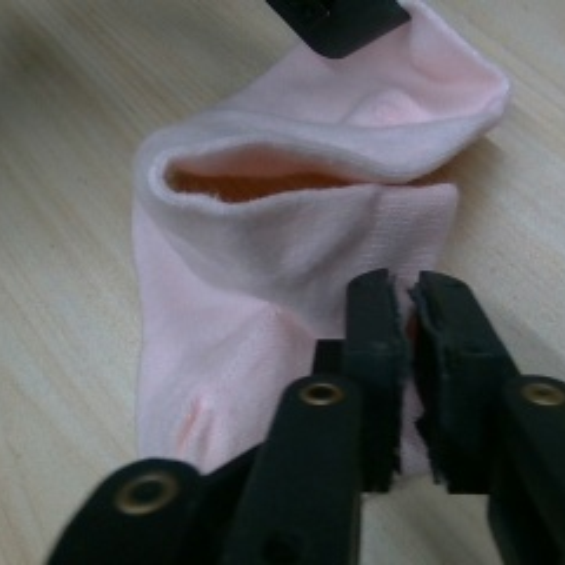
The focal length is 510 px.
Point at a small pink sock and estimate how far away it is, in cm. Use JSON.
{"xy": [274, 215], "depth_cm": 9.3}
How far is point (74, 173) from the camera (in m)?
0.153
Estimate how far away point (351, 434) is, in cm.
6.1
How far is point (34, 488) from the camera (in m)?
0.125
